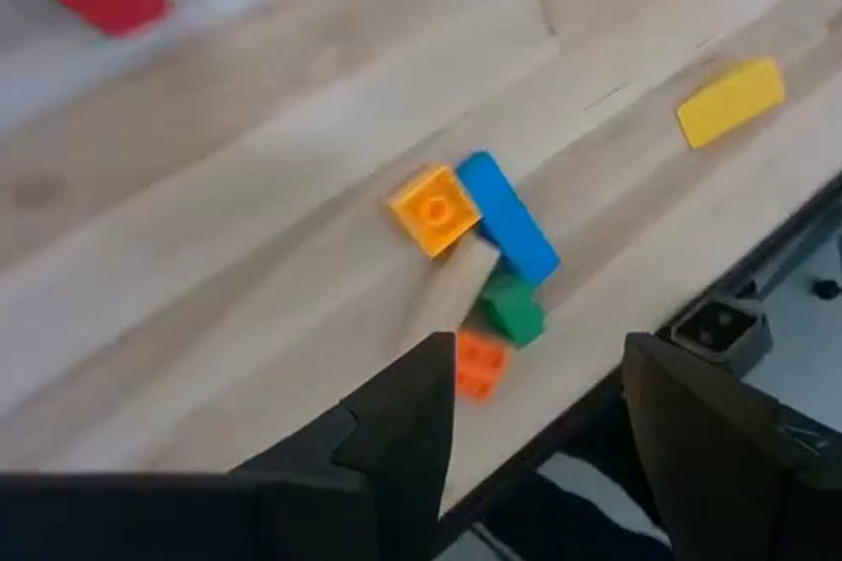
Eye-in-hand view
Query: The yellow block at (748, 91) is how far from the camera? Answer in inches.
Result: Approximately 13.5 in.
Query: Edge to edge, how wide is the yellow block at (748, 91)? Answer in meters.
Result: Approximately 0.031 m.
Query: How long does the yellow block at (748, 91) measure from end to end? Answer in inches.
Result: Approximately 2.6 in.
